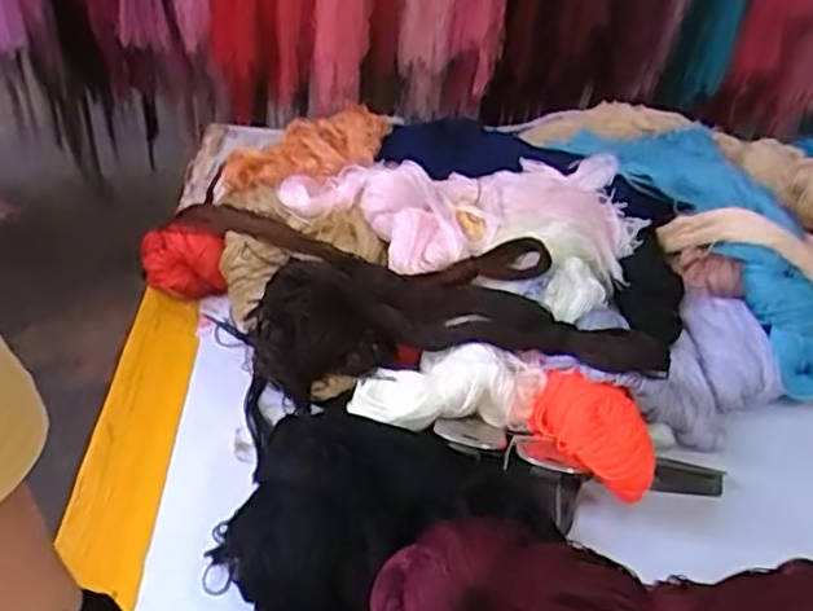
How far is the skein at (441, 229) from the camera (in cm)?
71.8
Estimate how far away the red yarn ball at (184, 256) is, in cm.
72.6
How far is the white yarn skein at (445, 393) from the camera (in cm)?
61.6
